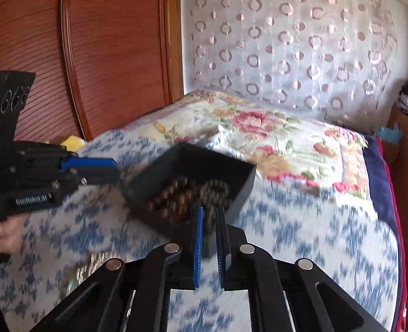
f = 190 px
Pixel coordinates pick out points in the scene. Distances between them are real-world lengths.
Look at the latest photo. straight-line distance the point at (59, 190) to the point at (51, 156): 6.6 centimeters.
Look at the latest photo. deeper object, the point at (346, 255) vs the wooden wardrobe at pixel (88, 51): The wooden wardrobe at pixel (88, 51).
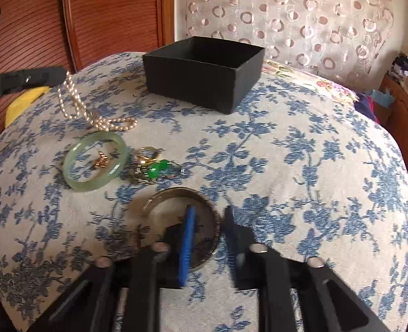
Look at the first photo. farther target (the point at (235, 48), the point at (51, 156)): The point at (235, 48).
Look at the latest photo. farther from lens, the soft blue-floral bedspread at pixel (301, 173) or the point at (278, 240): The soft blue-floral bedspread at pixel (301, 173).
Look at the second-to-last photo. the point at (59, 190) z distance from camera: 10.8 centimeters.
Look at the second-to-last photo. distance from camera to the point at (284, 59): 152.9 centimeters.
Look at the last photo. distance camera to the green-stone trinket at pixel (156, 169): 14.9 centimeters.
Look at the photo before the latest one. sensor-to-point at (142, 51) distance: 97.5 centimeters.
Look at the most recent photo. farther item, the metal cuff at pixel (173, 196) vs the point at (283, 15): The point at (283, 15).
